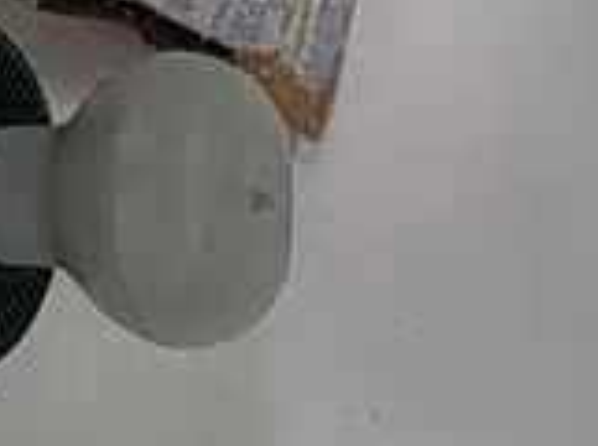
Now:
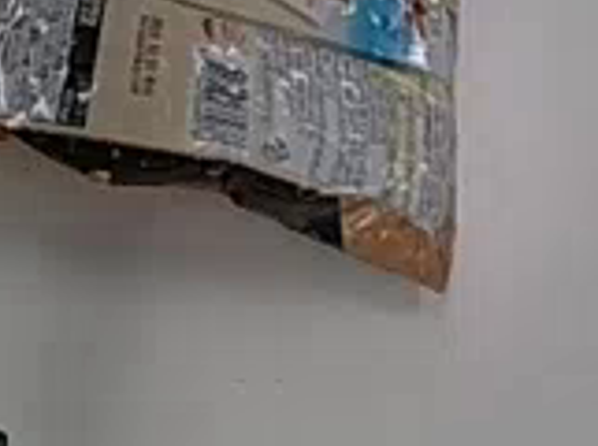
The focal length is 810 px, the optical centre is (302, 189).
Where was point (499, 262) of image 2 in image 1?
[373, 115]
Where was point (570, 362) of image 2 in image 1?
[419, 205]
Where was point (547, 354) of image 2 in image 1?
[401, 197]
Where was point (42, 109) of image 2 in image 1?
out of view
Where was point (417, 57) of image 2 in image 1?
out of view
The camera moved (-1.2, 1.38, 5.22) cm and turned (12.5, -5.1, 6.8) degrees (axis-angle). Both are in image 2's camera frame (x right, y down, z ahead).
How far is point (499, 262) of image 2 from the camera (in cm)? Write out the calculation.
In image 1: (373, 115)
Lens distortion: small
With the camera's turn undone = (373, 115) rotated by (-12.5, 5.1, -6.8) degrees = (448, 280)
Disparity in x = 448 − 499 = -51 px
Pixels from centre = 448 − 302 = 146 px
Depth = (focal length × move right − pixels from centre × move ahead) / disparity = (810 × (-1.2) − 146 × 5.22) / (-51) = (-972 − 762.12) / (-51) = -1734.12 / (-51) = 34.0 cm
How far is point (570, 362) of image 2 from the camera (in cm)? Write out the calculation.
In image 1: (419, 205)
Lens distortion: small
With the camera's turn undone = (419, 205) rotated by (-12.5, 5.1, -6.8) degrees = (510, 368)
Disparity in x = 510 − 570 = -60 px
Pixels from centre = 510 − 302 = 208 px
Depth = (focal length × move right − pixels from centre × move ahead) / disparity = (810 × (-1.2) − 208 × 5.22) / (-60) = (-972 − 1085.76) / (-60) = -2057.76 / (-60) = 34.3 cm
